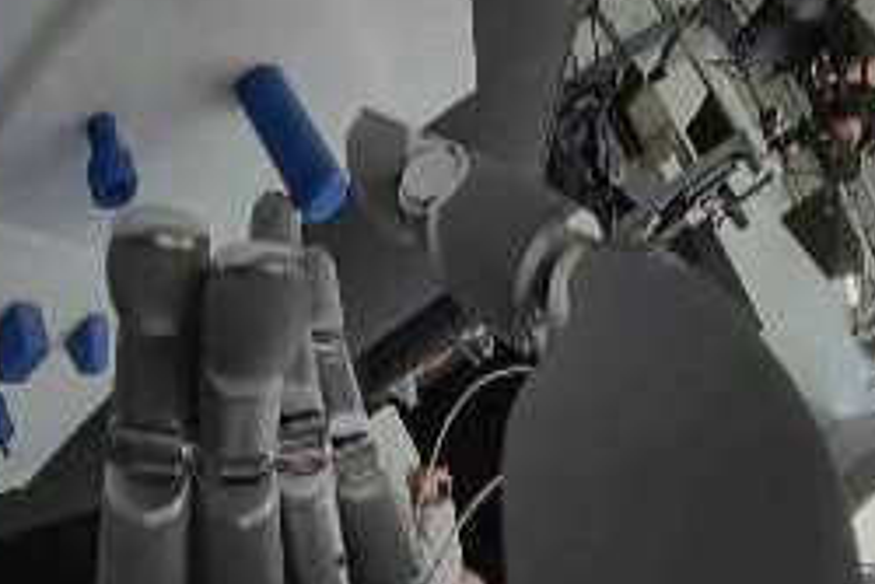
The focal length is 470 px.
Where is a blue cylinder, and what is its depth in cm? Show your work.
Pixel: (313, 180)
Edges: (255, 67), (333, 215)
Span in the image = sqrt((333 - 255)**2 + (215 - 67)**2) = 167 px
Physical span ~ 4.5 cm
Distance from the camera = focal length * physical span / span in the image = 470 * 4.5 / 167 = 12.7 cm
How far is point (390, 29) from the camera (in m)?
0.157
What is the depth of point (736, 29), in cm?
178.1
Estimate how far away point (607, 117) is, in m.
1.260
